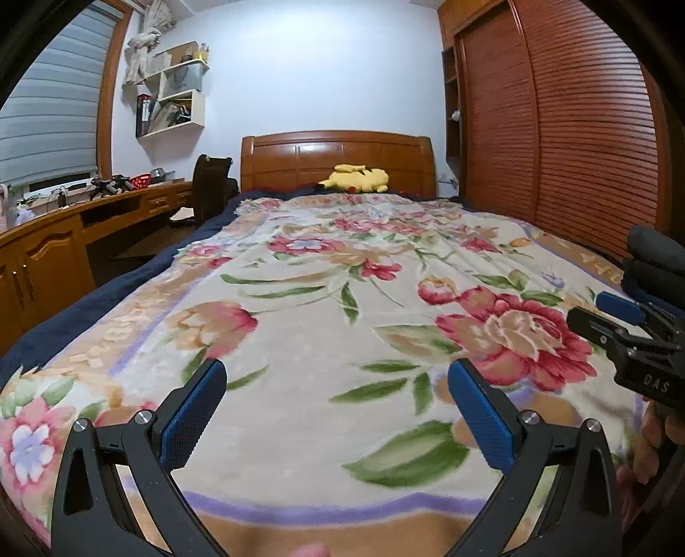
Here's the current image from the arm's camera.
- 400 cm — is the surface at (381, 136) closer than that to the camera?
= Yes
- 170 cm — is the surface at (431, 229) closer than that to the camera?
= Yes
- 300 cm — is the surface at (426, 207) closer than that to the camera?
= Yes
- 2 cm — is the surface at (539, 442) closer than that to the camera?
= No
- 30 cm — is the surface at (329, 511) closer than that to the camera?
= Yes
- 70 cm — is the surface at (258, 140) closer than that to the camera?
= No
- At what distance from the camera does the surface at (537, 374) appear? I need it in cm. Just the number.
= 22.9
